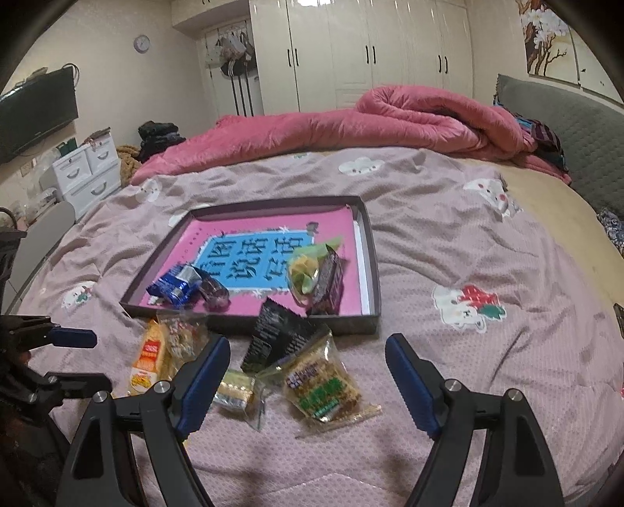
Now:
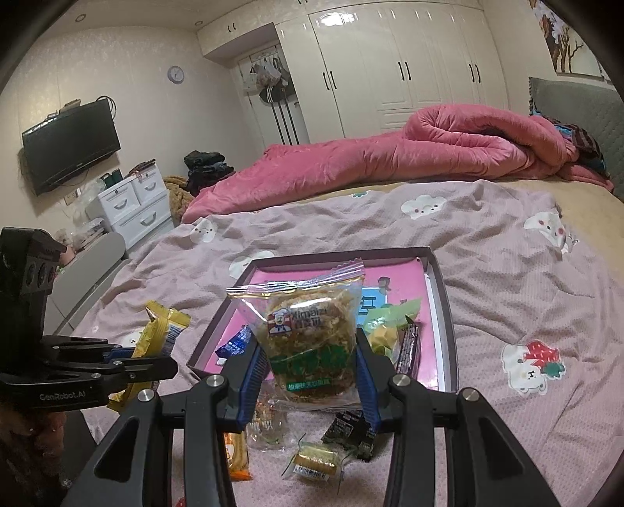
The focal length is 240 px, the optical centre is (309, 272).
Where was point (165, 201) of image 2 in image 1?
[116, 170]
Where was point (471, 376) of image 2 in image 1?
[398, 309]
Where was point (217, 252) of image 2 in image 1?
[159, 207]
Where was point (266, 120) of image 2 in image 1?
[223, 93]
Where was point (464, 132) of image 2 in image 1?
[416, 110]
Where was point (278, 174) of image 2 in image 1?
[226, 139]
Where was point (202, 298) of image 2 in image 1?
[141, 247]
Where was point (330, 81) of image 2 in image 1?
[293, 58]
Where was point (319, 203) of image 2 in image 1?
[261, 163]
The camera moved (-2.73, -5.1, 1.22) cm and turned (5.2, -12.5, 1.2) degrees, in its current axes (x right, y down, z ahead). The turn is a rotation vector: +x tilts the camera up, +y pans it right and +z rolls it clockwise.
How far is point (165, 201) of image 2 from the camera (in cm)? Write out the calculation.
In image 1: (116, 170)
Lens distortion: too large to triangulate
Estimated depth ≈ 143.9 cm
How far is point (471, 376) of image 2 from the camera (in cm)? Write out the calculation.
In image 1: (398, 309)
Lens distortion: too large to triangulate
Estimated depth ≈ 18.4 cm
